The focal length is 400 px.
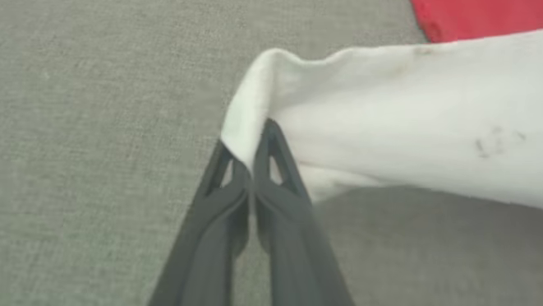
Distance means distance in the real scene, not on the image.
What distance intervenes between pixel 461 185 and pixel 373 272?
0.197 ft

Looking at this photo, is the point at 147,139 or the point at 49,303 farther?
the point at 147,139

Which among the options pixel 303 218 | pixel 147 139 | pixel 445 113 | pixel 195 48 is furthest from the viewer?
pixel 195 48

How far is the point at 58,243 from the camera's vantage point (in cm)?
16.2

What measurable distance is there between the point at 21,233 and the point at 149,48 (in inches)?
4.52

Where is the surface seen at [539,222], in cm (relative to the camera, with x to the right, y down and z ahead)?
(11.9, 3.1, 18.1)

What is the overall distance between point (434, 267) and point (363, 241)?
30 mm

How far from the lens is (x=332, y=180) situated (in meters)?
0.12

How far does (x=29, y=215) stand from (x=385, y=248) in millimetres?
146

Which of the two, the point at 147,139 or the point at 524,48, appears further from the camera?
the point at 147,139

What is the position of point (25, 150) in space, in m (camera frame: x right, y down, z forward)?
(-0.112, -0.001, 0.183)

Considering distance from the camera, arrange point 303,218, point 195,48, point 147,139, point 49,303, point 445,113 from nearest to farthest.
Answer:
point 303,218 → point 445,113 → point 49,303 → point 147,139 → point 195,48

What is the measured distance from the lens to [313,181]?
12.4 cm

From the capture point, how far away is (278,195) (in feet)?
0.26

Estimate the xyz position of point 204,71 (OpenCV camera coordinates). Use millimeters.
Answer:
(-37, -44, 217)

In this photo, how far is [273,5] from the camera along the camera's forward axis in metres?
0.26

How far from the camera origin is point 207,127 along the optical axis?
7.71 inches

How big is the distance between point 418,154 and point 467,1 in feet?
0.70

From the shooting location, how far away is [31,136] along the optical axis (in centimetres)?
18.7

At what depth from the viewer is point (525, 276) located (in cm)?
16.9

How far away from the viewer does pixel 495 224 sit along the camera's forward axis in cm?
17.9

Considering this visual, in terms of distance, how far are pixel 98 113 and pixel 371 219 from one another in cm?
13.8

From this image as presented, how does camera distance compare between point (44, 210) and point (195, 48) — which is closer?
point (44, 210)
